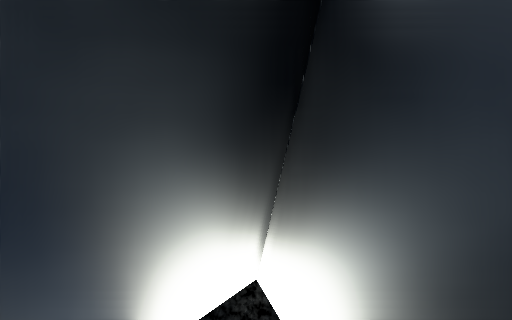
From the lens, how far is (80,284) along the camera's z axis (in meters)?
0.39

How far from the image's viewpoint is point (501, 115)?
173 mm

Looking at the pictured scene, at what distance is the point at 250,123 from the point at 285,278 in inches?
27.51

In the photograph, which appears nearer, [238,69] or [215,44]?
[215,44]

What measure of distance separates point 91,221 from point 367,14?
36.4 centimetres

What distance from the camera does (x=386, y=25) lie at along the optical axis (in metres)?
0.21

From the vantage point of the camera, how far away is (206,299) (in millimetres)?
1035

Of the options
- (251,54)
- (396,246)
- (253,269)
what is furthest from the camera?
(253,269)

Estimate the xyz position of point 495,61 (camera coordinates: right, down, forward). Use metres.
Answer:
(0.155, -0.064, 0.163)

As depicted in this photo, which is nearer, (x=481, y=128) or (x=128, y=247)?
(x=481, y=128)

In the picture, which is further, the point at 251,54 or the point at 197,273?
the point at 197,273

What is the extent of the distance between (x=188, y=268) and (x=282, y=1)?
0.60 metres

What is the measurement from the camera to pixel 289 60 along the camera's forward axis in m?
0.29

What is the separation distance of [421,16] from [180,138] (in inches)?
9.60

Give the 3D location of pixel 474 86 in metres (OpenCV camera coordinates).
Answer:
(0.154, -0.052, 0.178)

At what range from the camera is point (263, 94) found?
310mm

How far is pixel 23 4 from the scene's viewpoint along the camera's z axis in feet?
0.46

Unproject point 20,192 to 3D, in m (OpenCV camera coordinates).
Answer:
(-0.206, 0.028, 0.221)

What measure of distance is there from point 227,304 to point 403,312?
117.7 cm

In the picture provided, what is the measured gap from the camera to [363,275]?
0.42 meters

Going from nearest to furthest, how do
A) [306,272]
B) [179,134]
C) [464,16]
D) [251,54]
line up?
[464,16]
[251,54]
[179,134]
[306,272]

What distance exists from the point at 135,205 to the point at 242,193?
0.21 metres

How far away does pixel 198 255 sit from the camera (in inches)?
23.53
